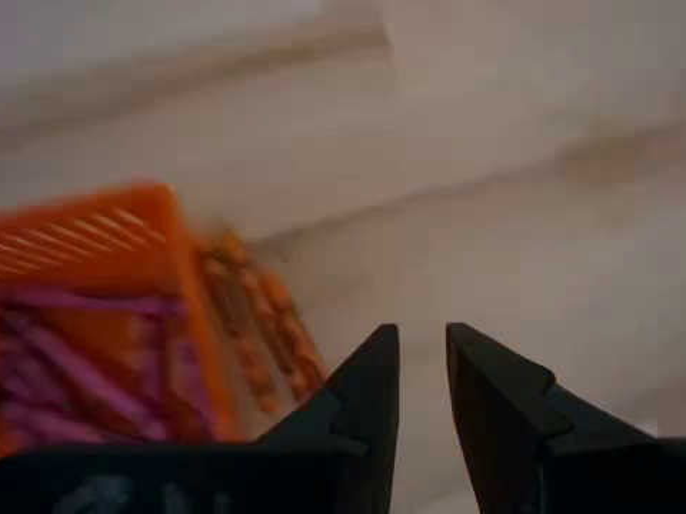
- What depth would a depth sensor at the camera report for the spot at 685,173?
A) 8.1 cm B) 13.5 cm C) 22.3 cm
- C)
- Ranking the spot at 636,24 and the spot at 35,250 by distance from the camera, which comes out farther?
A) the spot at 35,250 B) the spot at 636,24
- B)
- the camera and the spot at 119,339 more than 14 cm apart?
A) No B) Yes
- B)
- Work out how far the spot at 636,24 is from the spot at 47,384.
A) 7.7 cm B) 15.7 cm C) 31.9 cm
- C)
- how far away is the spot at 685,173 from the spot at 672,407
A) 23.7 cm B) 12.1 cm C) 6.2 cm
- B)
